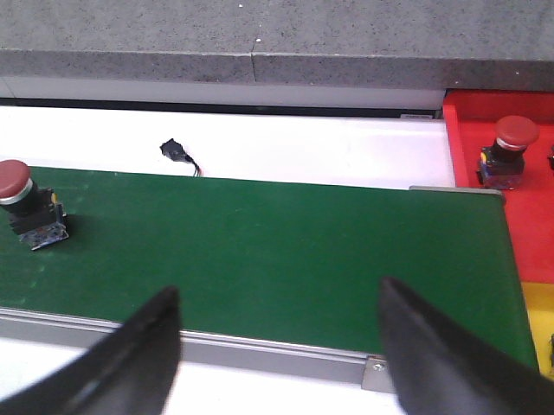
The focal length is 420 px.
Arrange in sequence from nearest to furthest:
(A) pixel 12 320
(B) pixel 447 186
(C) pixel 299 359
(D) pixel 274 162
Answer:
(C) pixel 299 359, (A) pixel 12 320, (B) pixel 447 186, (D) pixel 274 162

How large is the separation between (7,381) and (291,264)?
26.2cm

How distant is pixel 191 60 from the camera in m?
0.499

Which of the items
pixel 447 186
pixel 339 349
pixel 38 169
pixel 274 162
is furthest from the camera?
pixel 274 162

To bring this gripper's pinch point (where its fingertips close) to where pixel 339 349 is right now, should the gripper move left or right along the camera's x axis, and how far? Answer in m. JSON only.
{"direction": "right", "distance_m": 0.039}

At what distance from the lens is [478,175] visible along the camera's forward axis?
44.6 cm

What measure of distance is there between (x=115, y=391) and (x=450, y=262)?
29.3 centimetres

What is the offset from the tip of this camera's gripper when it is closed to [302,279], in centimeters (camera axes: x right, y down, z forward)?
(1.6, 3.0, 20.6)

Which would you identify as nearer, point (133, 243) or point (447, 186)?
point (133, 243)

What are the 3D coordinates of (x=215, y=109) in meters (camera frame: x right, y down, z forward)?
(-0.087, -0.120, 0.573)

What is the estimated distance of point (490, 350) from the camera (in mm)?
77

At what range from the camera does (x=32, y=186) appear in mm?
333

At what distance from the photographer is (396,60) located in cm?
45.3

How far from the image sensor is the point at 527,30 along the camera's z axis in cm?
45.7

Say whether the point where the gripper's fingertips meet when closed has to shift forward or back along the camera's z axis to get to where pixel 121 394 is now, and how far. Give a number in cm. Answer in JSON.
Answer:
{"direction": "back", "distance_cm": 4.2}

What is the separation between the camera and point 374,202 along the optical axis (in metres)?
0.361

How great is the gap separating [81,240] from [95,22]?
327 mm

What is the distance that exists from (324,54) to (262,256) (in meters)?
0.248

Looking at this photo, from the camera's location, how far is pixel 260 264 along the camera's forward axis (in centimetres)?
33.5

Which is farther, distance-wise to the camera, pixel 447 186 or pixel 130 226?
pixel 447 186

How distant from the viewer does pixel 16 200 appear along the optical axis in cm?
32.3

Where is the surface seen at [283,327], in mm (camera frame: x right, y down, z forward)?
(2, 92, 301)

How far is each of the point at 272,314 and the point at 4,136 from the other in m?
0.466

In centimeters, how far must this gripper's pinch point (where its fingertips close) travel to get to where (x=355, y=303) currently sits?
20.2

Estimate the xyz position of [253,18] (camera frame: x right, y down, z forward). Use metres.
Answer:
(-0.034, -0.223, 0.528)

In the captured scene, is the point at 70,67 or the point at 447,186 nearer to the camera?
the point at 447,186

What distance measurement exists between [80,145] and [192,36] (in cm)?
19.6
